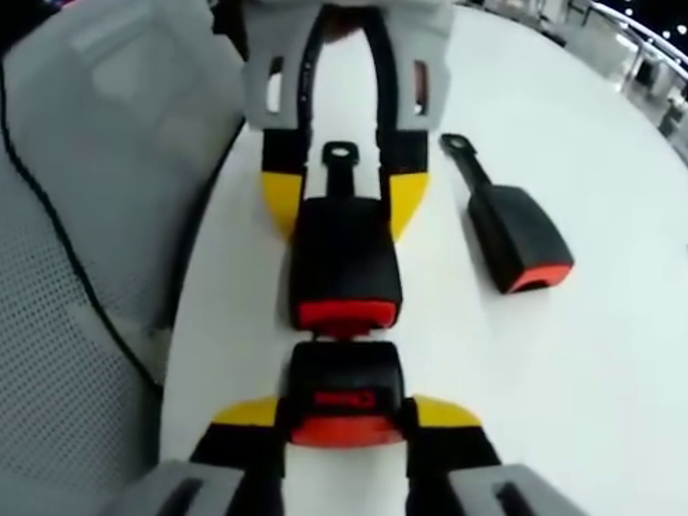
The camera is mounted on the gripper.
(1) Can you see whether pixel [231, 264] or pixel [442, 104] is farther from the camera?
(a) pixel [231, 264] (b) pixel [442, 104]
Solution: (a) pixel [231, 264]
(2) Would you say pixel [531, 135] sits under 60 cm away from the camera?
(a) No (b) Yes
Solution: (b) Yes
(3) Pixel [479, 368] and pixel [519, 167]: which one is nearer to the camera?
(a) pixel [519, 167] (b) pixel [479, 368]
Solution: (b) pixel [479, 368]
(4) Is pixel [367, 424] or pixel [421, 157] the nearer one?
(a) pixel [367, 424] (b) pixel [421, 157]
Solution: (a) pixel [367, 424]
